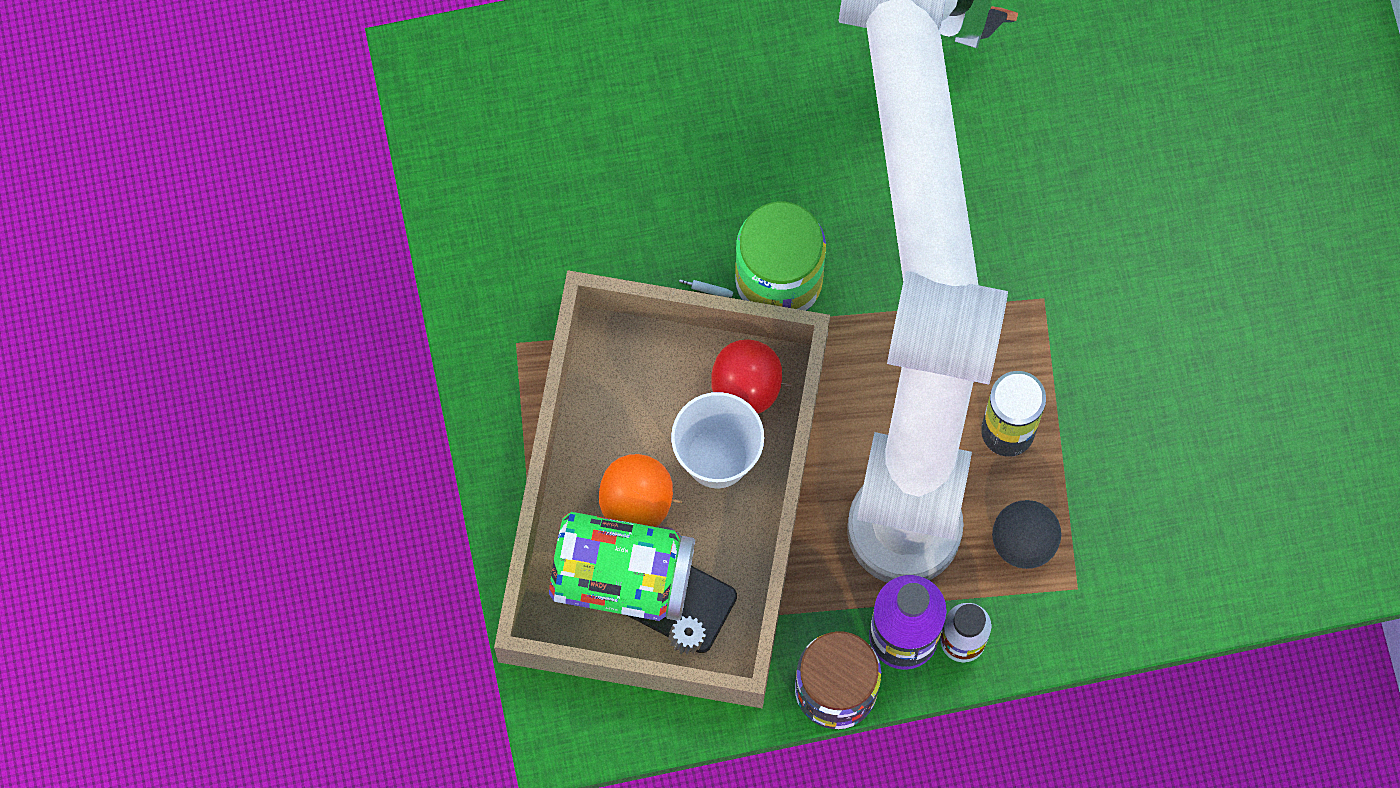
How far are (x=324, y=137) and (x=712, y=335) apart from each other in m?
1.04

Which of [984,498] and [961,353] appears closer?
[961,353]

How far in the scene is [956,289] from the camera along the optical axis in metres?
3.40

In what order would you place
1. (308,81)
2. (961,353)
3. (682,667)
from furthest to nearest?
(308,81) → (682,667) → (961,353)

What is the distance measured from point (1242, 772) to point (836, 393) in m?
0.97

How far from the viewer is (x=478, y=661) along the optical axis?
14.924 feet

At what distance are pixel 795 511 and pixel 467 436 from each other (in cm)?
34.2

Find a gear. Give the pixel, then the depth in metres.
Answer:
[687,635], 3.737 metres

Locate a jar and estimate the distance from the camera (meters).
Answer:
(621, 567), 3.638 meters

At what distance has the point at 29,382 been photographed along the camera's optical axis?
182.55 inches

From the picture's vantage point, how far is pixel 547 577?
3.77 m

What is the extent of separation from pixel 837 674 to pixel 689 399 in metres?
0.34

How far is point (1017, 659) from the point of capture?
3.75m

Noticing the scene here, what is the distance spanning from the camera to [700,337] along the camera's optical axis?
3.83 metres

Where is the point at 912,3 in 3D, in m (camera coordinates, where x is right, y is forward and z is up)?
(0.193, 3.503, 0.354)

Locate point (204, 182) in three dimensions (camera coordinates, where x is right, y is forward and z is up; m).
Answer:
(-0.603, 4.702, 0.257)

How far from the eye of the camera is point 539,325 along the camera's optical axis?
12.580 ft

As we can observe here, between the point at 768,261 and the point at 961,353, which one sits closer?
the point at 961,353

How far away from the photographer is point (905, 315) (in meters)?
3.38
